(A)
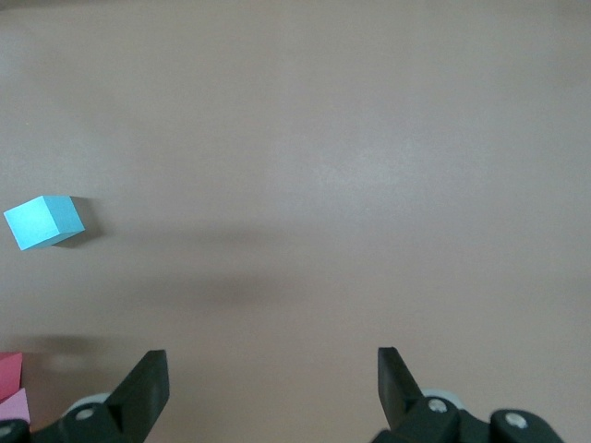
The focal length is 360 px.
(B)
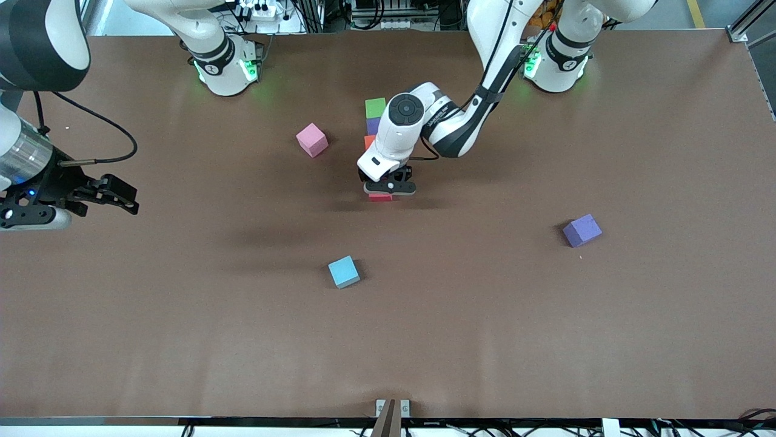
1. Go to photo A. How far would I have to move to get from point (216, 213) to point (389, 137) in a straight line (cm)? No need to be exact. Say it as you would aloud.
twenty-nine centimetres
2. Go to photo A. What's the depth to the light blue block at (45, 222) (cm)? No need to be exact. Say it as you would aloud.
forty-nine centimetres
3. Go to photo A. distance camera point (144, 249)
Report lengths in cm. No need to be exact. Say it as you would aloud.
fifty-six centimetres
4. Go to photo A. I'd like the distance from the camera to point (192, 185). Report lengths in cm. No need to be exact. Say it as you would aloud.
fifty-five centimetres
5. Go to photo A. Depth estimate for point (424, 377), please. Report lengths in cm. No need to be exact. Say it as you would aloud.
fifty-seven centimetres
